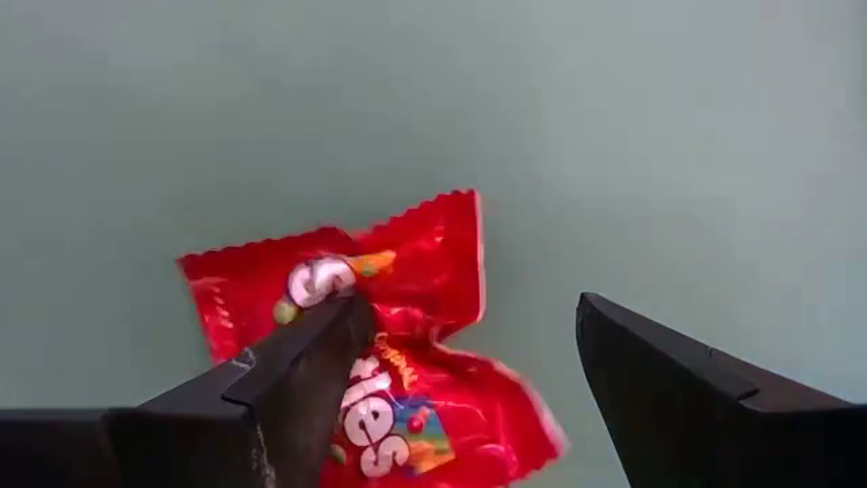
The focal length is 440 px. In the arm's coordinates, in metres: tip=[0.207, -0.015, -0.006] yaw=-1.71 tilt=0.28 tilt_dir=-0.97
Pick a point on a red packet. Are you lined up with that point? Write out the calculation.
Red packet: at (394, 340)
Going straight down, the gripper lands at: (474, 318)
Error right in the image ≈ -0.020 m
Error up in the image ≈ -0.004 m
Image right, in the arm's axes = (cos(yaw), sin(yaw)) = (cos(-1.71), sin(-1.71)) = (-0.139, -0.990)
Image up, in the arm's axes = (-sin(yaw), cos(yaw)) = (0.990, -0.139)
Move = error right × image right + error up × image up = -0.020 × (-0.139, -0.990) + (-0.004) × (0.990, -0.139) = (-0.001, 0.020) m
New position = tip + move = (0.207, -0.015) + (-0.001, 0.020) = (0.206, 0.005) m
Length of the move = √((-0.001)² + 0.020²) = 0.02002 m
Lined up (within 0.02 m)? 0.02002 ≥ 0.02, so no
